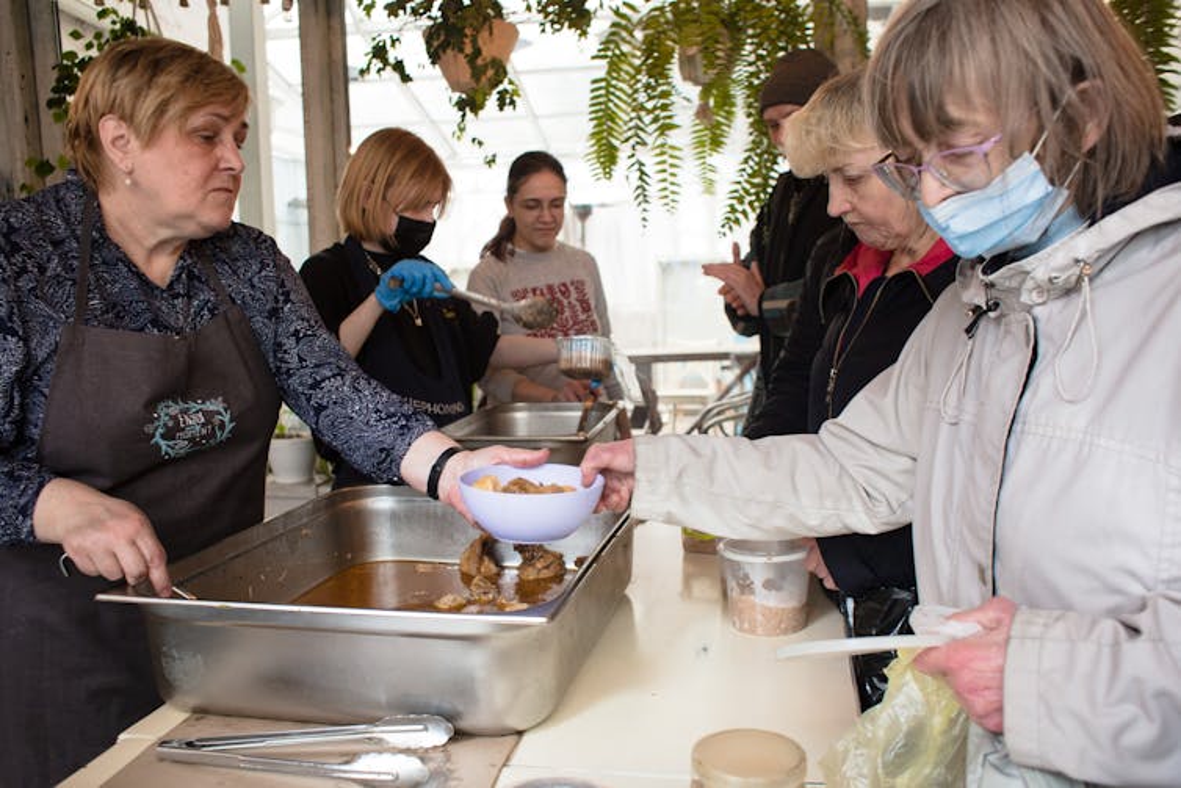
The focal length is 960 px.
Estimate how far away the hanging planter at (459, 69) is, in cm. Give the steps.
Edge pixels: (443, 78), (519, 32)
Actual span ≈ 27.0 cm
Span in pixels = sqrt((519 - 443)^2 + (78 - 32)^2) = 89 px
Distance = focal length * actual span / span in pixels = 960 * 27.0 / 89 = 291.2 cm
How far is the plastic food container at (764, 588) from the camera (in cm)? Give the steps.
Edge pixels: (764, 541), (764, 637)
Actual span ≈ 15.2 cm
Span in pixels = 637 - 541 = 96 px
Distance = focal length * actual span / span in pixels = 960 * 15.2 / 96 = 152.0 cm
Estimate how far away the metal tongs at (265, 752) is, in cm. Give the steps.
Edge pixels: (156, 748), (440, 748)
Actual span ≈ 33.7 cm
Span in pixels = 440 - 156 = 284 px
Distance = focal length * actual span / span in pixels = 960 * 33.7 / 284 = 113.9 cm
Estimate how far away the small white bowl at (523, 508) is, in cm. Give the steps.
Edge pixels: (460, 494), (603, 489)
Actual span ≈ 20.0 cm
Span in pixels = sqrt((603 - 460)^2 + (494 - 489)^2) = 143 px
Distance = focal length * actual span / span in pixels = 960 * 20.0 / 143 = 134.3 cm
